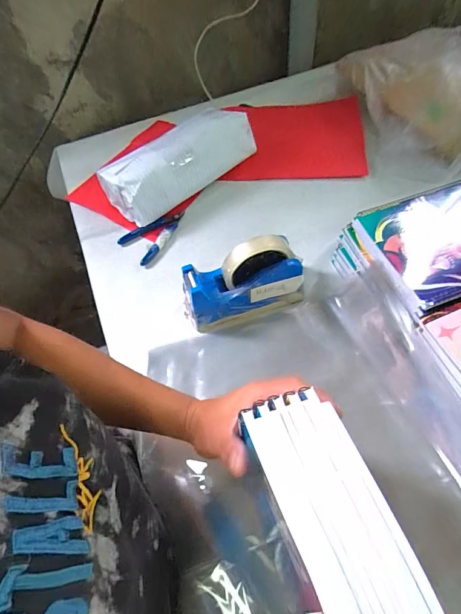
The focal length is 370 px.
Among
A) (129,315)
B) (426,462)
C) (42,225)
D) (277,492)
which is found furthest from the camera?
(42,225)

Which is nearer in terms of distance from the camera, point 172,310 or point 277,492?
point 277,492

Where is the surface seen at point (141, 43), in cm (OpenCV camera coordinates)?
(-17.8, -52.9, 73.8)

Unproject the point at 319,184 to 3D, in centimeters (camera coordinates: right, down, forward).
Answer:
(15.7, -21.5, 64.6)

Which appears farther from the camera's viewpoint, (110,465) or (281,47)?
(281,47)

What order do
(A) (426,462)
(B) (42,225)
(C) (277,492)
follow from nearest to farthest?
(C) (277,492), (A) (426,462), (B) (42,225)

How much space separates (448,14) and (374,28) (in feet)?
0.751

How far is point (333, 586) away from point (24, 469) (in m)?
0.180

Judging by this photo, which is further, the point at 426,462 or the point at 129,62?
the point at 129,62

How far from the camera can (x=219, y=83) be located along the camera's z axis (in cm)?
100.7

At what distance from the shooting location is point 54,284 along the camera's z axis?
114.9cm

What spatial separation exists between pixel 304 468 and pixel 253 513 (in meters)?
0.195

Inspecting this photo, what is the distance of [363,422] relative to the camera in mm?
446

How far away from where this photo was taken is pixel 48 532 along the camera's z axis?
0.179 meters

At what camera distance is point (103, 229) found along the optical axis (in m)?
0.623

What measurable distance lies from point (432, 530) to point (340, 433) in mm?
242

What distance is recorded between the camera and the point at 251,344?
503mm

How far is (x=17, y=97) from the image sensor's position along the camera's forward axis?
2.438 ft

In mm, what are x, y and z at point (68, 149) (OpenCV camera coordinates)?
(-332, -322, 751)

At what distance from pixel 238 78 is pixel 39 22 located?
50.4 centimetres

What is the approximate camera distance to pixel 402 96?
2.076 feet

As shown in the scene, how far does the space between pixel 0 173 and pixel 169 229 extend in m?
0.523

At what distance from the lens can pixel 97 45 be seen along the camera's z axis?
703 mm
